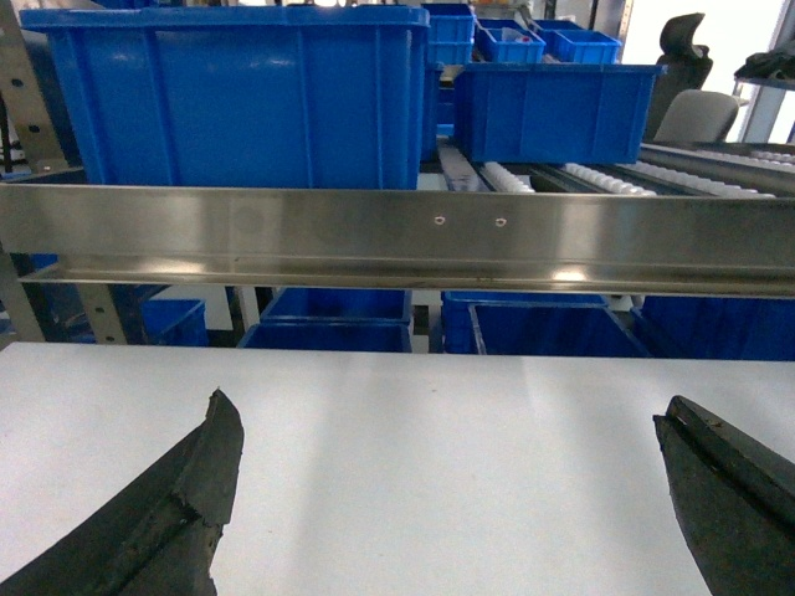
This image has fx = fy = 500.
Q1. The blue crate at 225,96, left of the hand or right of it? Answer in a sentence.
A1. The blue crate at 225,96 is positioned to the gripper's left.

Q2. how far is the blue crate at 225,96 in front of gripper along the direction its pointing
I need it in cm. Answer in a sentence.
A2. Depth-wise, along the approach, the blue crate at 225,96 lies in front of the fingers by 40.9 cm.

